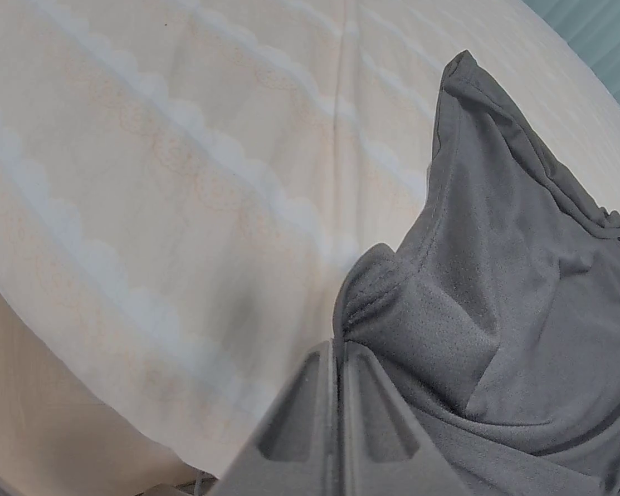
Prompt: How far into the scene is the point at (261,118), counting from the camera, in mm? Use a full sentence.
Response: The point at (261,118) sits 146 mm from the camera.

Prompt: depth from camera for the point at (394,93)
(Unit: mm) Use a full sentence.
Response: The point at (394,93) lies at roughly 189 mm from the camera.

Prompt: Using depth, how far is the point at (144,330) from the point at (261,118), in mm? Use a full sentence.
Response: The segment joining the point at (144,330) and the point at (261,118) has a length of 117 mm.

Prompt: Looking at this photo, what's the depth of the point at (318,39), in mm? Use a full sentence.
Response: The point at (318,39) is at a depth of 182 mm.

